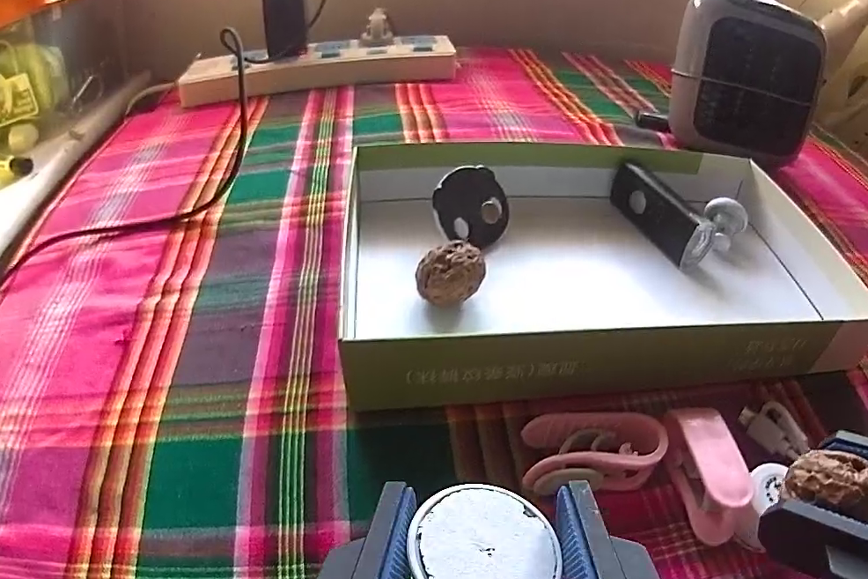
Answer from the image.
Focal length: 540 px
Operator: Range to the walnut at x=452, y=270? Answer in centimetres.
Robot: 21.8
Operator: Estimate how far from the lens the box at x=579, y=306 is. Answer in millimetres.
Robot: 242
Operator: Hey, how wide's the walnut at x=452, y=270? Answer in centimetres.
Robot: 2.8
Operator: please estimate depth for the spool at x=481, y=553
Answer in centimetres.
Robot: 10.3
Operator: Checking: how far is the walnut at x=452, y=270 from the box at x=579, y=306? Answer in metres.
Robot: 0.062
